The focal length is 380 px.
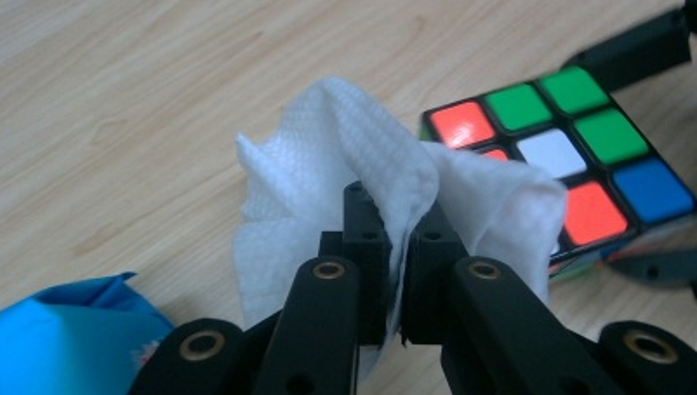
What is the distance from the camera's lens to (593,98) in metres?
0.112

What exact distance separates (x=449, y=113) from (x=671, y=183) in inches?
2.35

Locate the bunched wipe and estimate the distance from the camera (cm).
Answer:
[329, 174], 11.0 cm

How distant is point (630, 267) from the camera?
0.364 ft

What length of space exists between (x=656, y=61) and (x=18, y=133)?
304 mm

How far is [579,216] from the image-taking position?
9.7 centimetres

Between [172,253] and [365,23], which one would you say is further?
[365,23]

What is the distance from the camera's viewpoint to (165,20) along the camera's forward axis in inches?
9.47

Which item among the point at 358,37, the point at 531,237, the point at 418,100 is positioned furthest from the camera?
the point at 358,37

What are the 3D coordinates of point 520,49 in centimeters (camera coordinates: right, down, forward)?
(9.0, -7.7, 19.7)

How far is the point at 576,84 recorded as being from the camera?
115 mm

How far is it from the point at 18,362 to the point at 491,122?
0.136 metres

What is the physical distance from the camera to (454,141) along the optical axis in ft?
0.366

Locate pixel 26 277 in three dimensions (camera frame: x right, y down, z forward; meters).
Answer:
(-0.145, 0.036, 0.169)

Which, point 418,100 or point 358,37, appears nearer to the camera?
point 418,100

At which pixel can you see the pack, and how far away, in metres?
(58, 347), 0.090 metres

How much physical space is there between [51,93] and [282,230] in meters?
0.199

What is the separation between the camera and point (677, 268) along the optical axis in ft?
0.338

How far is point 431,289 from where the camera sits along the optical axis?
2.91 inches
